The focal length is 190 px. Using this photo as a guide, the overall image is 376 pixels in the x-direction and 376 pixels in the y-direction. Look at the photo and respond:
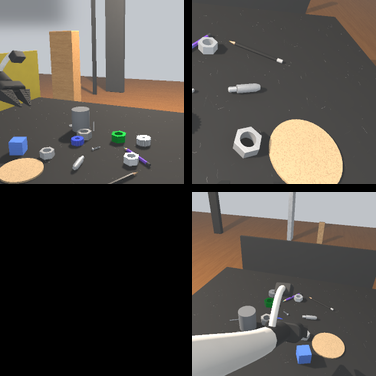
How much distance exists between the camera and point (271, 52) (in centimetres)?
39.4

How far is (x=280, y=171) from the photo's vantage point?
0.765 feet

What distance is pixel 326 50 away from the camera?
0.455m

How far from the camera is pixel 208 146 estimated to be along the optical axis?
0.226 meters

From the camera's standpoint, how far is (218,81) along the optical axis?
300mm

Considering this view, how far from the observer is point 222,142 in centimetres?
23.5

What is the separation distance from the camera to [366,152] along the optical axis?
29.7cm

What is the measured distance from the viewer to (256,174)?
225 mm

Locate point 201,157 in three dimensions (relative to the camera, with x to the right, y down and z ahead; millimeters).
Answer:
(-101, 79, 215)

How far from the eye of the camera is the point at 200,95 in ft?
0.888
